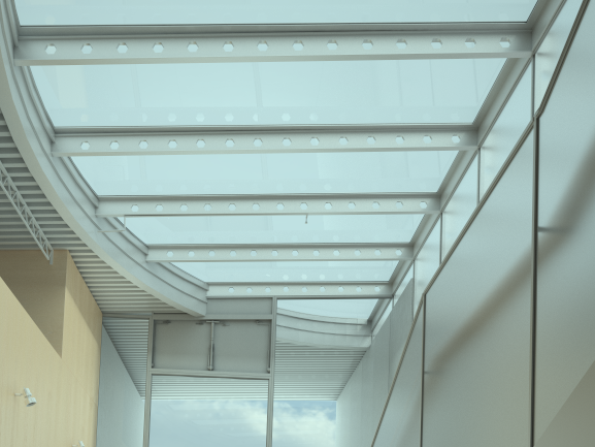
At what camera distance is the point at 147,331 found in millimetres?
14455

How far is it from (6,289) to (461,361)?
6.32 m

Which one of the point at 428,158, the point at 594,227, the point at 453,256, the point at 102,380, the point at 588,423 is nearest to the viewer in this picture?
the point at 588,423

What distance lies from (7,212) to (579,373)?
9.36 metres

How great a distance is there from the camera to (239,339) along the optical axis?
14555mm

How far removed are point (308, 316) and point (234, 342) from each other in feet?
4.23

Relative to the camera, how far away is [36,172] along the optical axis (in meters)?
9.52

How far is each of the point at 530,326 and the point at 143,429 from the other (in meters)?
12.0

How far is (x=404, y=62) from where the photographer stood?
9102 mm

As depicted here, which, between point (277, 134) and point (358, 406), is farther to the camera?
point (358, 406)

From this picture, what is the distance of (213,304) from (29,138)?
6.20m

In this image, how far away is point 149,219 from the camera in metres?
12.2

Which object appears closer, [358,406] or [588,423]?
[588,423]

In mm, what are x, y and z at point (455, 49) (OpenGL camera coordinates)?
(1355, 1404, -8610)

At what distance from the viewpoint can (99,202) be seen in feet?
37.9

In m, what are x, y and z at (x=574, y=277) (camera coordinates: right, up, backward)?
(0.70, -0.13, -2.33)

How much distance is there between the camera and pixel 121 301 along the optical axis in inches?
549

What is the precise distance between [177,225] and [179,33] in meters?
4.34

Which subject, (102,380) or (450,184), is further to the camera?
(102,380)

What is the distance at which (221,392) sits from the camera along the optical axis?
14142mm

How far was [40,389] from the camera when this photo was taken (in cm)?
996

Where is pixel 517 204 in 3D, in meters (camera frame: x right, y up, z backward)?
(0.68, 0.05, -2.93)

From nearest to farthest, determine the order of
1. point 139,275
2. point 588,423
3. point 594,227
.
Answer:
point 588,423, point 594,227, point 139,275
